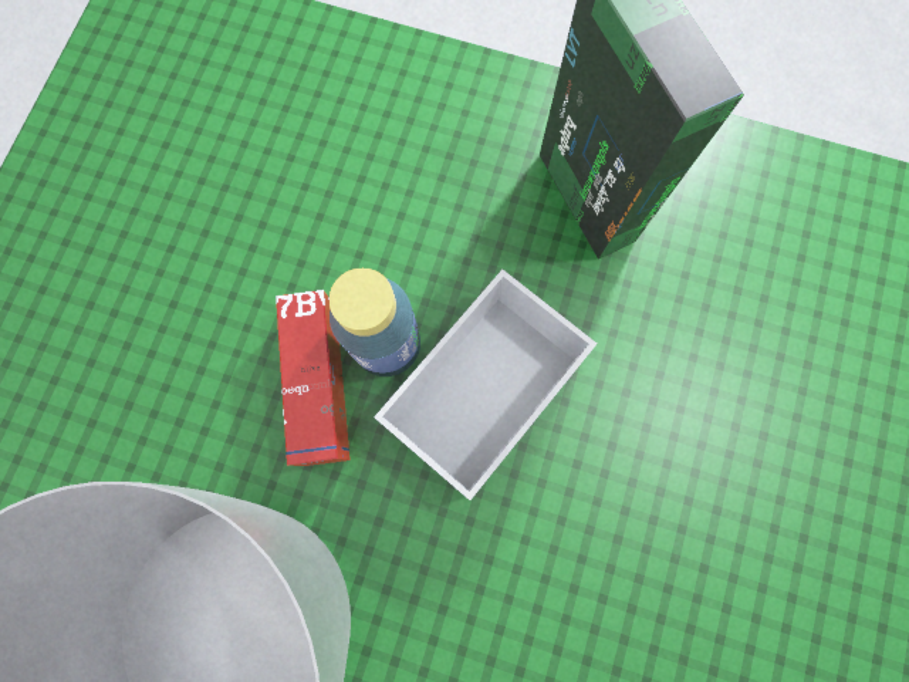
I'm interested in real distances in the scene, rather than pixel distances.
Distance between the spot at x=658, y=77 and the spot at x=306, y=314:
8.4 in
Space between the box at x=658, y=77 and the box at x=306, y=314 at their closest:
6.4 in
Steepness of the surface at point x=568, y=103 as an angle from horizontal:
90 deg
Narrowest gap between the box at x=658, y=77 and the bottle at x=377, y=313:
4.8 in
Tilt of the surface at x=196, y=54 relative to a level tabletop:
0 deg
